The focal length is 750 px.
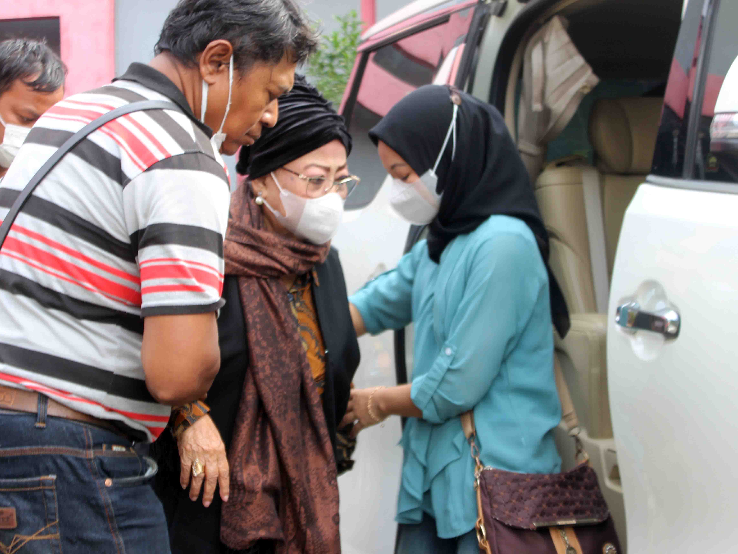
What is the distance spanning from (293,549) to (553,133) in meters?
1.49

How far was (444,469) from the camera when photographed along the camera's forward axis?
1877 millimetres

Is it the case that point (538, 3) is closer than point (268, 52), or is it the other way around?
point (268, 52)

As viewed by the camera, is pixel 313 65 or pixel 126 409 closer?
pixel 126 409

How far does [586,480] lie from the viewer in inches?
71.2

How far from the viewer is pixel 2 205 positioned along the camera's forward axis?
1259mm

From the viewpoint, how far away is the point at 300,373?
1873mm

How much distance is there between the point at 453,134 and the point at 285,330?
0.68 meters

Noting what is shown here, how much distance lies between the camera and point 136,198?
3.87 ft

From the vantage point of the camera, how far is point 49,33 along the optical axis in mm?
8037

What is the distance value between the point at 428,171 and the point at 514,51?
57 cm

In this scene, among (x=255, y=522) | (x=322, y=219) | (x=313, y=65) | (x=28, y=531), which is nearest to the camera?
(x=28, y=531)

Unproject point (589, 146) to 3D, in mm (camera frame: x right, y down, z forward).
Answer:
(780, -463, 2646)

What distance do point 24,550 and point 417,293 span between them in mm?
1231

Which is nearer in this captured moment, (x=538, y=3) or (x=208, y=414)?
(x=208, y=414)

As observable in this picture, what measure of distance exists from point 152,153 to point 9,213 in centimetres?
25

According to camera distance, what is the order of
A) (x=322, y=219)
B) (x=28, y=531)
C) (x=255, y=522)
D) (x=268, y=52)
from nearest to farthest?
(x=28, y=531), (x=268, y=52), (x=255, y=522), (x=322, y=219)

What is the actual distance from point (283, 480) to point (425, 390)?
41 centimetres

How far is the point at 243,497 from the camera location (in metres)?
1.73

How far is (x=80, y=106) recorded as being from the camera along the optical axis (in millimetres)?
1287

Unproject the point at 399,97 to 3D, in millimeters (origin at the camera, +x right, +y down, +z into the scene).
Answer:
(118, -680, 2841)

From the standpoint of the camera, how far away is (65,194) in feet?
3.96

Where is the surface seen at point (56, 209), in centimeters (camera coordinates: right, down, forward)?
(-50, -11, 120)
